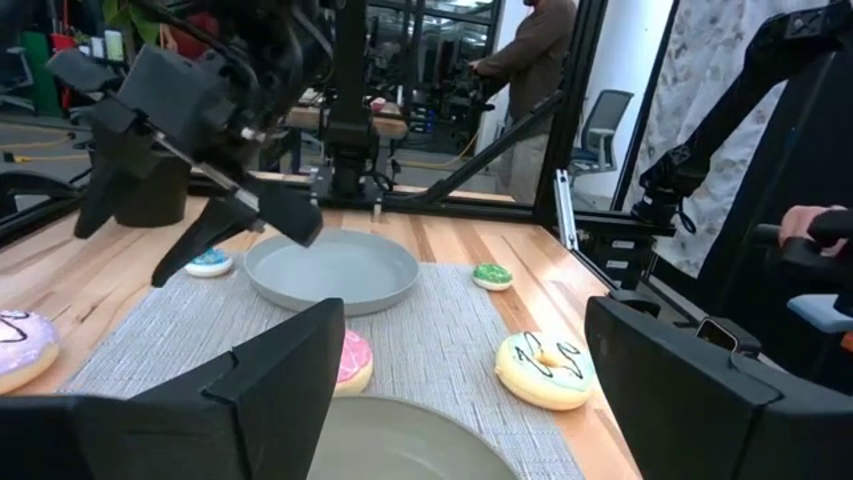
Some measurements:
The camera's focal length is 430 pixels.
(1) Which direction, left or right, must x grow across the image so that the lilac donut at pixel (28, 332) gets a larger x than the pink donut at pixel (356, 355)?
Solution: left
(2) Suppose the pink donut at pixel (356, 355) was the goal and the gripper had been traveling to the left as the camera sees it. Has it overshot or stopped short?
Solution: stopped short
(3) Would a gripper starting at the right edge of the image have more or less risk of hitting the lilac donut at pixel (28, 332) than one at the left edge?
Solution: less
